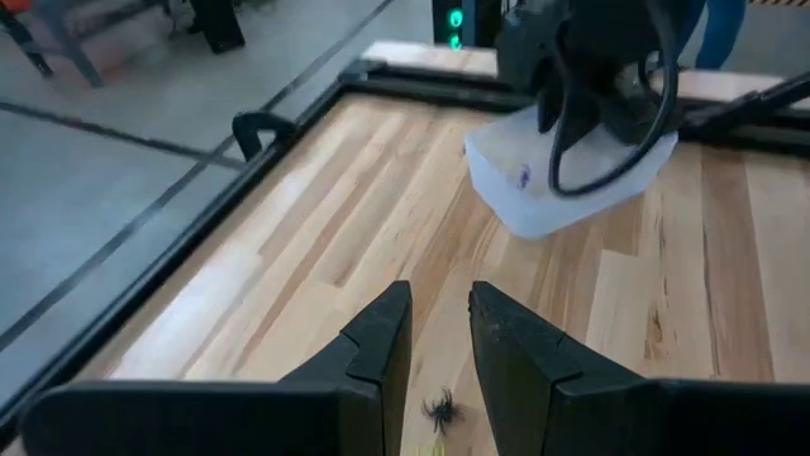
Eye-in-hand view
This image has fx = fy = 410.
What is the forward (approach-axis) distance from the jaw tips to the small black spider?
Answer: ~153 mm
